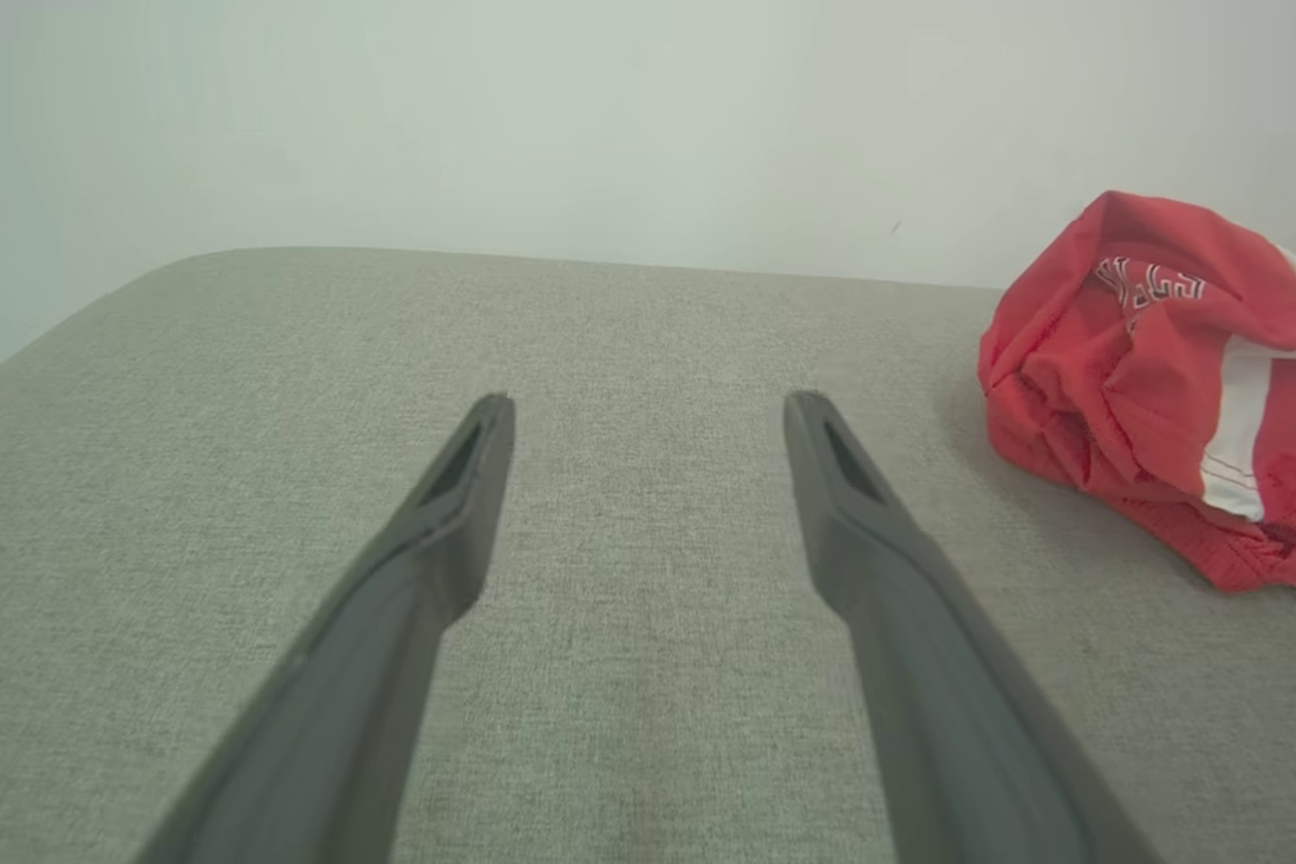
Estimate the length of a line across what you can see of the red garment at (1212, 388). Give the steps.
Physical size ≈ 12.4 cm
Endpoints: (1175, 549), (1250, 232)
Size in pixels = √((1250 − 1175)² + (549 − 232)²) = 326 px
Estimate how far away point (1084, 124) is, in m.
0.617
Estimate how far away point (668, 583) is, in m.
0.235
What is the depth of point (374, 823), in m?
0.063
